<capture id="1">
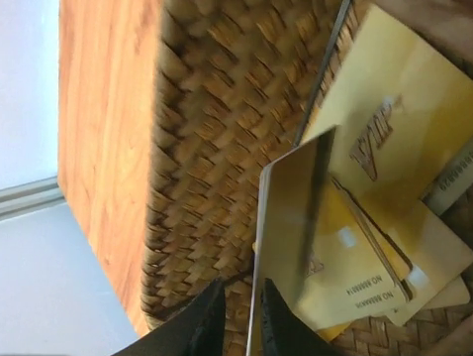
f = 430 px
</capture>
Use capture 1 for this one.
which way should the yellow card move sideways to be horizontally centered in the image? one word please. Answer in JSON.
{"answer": "left"}

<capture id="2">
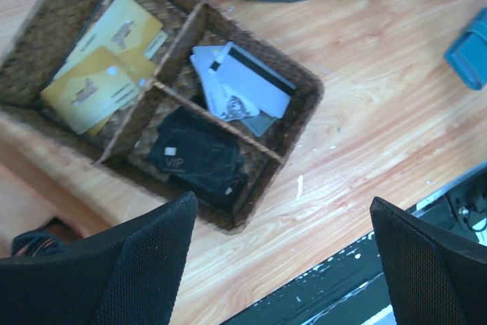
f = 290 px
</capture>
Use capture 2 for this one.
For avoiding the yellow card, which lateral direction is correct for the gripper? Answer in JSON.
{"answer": "right"}

